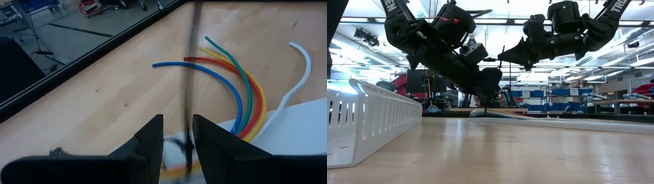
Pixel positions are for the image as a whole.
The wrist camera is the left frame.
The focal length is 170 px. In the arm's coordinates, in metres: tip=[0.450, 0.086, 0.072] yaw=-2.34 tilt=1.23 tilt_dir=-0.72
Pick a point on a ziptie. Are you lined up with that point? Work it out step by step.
Ziptie: at (189, 66)
Where the gripper would land if lowered vertically: (186, 170)
Gap right in the picture ≈ 0.020 m
Gap up in the picture ≈ 0.162 m
Picture right, in the arm's axes = (cos(yaw), sin(yaw)) = (cos(-2.34), sin(-2.34)) = (-0.696, -0.718)
Picture up, in the arm's axes = (-sin(yaw), cos(yaw)) = (0.718, -0.696)
Move = gap right × picture right + gap up × picture up = 0.020 × (-0.696, -0.718) + 0.162 × (0.718, -0.696) = (0.102, -0.127) m
Target = tip + move = (0.450, 0.086) + (0.102, -0.127) = (0.552, -0.041) m
Length of the move = √(0.102² + (-0.127)²) = 0.163 m
Lined up (within 0.02 m)? 0.163 ≥ 0.02, so no
